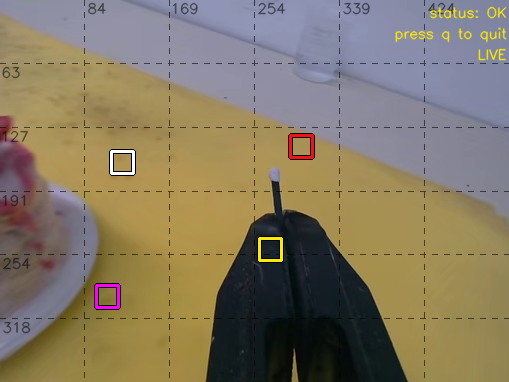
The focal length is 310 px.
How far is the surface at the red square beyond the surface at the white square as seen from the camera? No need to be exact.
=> About 7 centimeters.
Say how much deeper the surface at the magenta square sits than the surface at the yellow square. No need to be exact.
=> About 10 centimeters.
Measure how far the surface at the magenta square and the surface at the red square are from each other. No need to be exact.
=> About 23 centimeters.
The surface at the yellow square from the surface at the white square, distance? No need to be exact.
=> About 22 centimeters.
